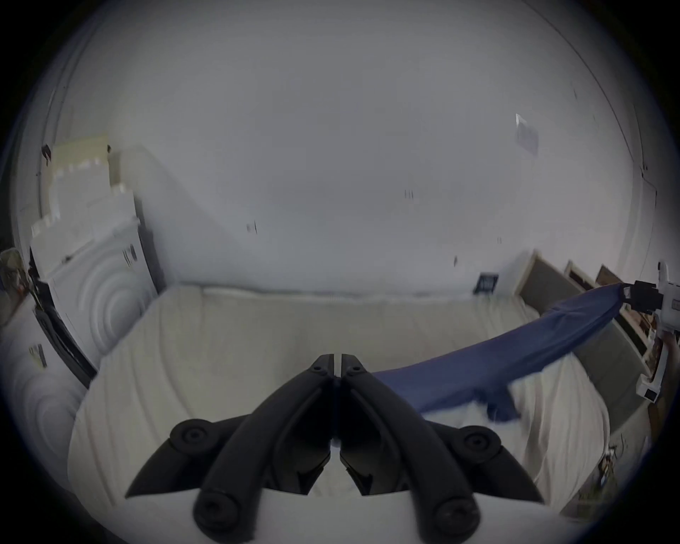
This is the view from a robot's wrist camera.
Which is closest to the camera between the surface at (x=241, y=262) and the surface at (x=187, y=347)? Tell me briefly. The surface at (x=187, y=347) is nearer.
What's the depth of the surface at (x=355, y=284) in this frame? Tell me briefly. The depth is 94.2 centimetres.
farther from camera: the surface at (x=289, y=343) than the surface at (x=332, y=166)? no
What distance is the surface at (x=452, y=296) from the camera at? Tell me briefly. Its depth is about 92.5 centimetres.
The surface at (x=385, y=252) is how far from the camera? Tell me briefly. Estimated at 87.4 centimetres.
